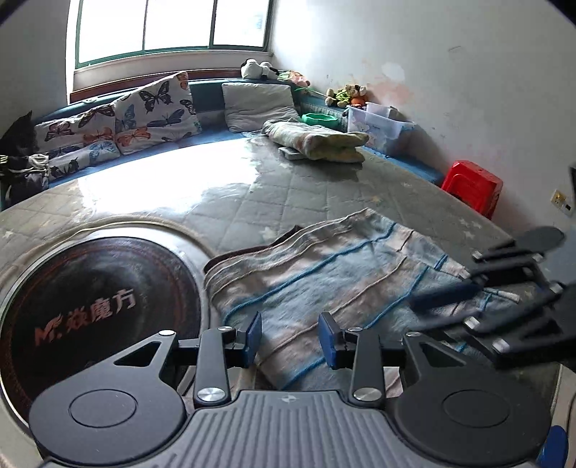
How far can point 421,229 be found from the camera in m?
0.346

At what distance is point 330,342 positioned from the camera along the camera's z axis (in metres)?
0.112

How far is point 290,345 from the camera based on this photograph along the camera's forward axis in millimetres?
160

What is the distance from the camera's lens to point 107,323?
0.182 meters

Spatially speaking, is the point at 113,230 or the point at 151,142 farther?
the point at 151,142

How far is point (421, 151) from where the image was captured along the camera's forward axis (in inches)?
64.15

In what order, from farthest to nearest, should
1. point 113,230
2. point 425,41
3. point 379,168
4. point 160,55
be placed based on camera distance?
point 160,55
point 425,41
point 379,168
point 113,230

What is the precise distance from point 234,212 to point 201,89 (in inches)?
71.83

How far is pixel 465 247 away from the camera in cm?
32.7

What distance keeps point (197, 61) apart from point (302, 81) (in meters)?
1.051

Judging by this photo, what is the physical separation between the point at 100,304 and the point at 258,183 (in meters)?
0.272

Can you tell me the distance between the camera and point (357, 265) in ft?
0.710

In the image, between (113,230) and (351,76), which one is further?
(351,76)

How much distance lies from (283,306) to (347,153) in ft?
1.331

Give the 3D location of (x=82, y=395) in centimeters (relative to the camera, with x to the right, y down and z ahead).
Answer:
(-5.6, 3.8, 4.8)

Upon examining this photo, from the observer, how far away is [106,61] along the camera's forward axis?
1.463 m

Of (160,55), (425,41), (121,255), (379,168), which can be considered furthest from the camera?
(160,55)

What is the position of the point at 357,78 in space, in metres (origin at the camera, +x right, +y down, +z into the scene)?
(0.539, -1.415, 1.790)

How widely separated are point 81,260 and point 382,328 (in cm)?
30.3

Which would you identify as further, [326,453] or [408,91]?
[408,91]

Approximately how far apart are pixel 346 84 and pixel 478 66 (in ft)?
3.702

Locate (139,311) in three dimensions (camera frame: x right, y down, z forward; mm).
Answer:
(-128, 50, 198)

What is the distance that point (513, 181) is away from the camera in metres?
1.170
